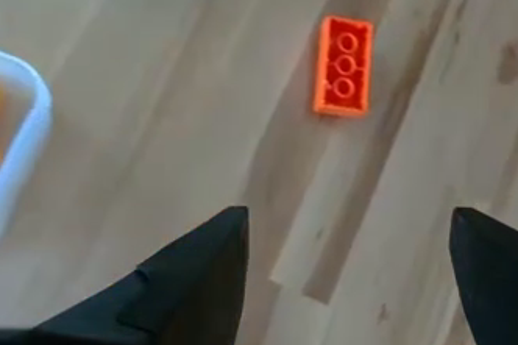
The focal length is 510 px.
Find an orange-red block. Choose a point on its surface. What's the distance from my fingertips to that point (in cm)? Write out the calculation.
Where the fingertips would meet: at (358, 233), depth ≈ 11.0 cm
Orange-red block: at (342, 64), depth ≈ 35.1 cm
Forward = object depth − fingertip depth = 35.1 − 11.0 = 24.1 cm
Right of the fingertips ≈ 1.1 cm
Down from the fingertips ≈ -7.5 cm
Straight-line distance = √(forward² + right² + down²) = √(24.1² + 1.1² + (-7.5)²) = 25.3 cm
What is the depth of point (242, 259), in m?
0.097
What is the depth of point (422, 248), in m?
0.358
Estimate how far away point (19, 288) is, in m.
0.296
